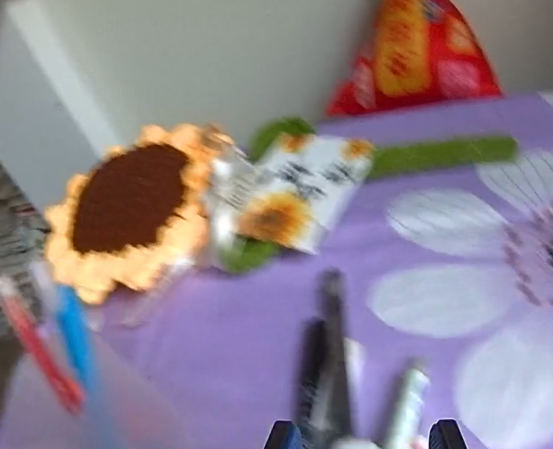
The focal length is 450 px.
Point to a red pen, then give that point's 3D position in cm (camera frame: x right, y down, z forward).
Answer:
(39, 340), at (-13.1, 5.4, 21.5)

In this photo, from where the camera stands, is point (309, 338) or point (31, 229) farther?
point (31, 229)

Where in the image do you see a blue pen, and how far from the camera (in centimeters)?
[75, 336], 18.7 centimeters

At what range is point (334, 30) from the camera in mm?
572

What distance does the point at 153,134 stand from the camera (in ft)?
1.51

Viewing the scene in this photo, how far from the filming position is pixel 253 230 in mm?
323

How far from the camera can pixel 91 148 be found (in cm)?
70.5

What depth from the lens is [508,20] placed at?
19.68 inches

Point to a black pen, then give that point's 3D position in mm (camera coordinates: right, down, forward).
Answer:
(317, 373), at (21, 81, 237)

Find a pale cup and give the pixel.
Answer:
[108,439]

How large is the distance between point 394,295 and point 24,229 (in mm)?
1055

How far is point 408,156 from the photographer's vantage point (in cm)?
33.0

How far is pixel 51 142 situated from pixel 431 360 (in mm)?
716

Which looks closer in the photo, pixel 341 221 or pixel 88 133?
pixel 341 221

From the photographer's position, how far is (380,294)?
0.882ft

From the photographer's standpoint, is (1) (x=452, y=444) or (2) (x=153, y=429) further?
(2) (x=153, y=429)

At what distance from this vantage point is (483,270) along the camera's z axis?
25.1cm

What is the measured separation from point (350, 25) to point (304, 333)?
17.84 inches

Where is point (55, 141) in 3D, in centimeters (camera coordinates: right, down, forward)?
(-38.0, -15.6, 70.3)

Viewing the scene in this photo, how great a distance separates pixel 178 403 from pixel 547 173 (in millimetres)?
305

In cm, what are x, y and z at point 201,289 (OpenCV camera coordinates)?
(-5.8, 4.8, 34.0)
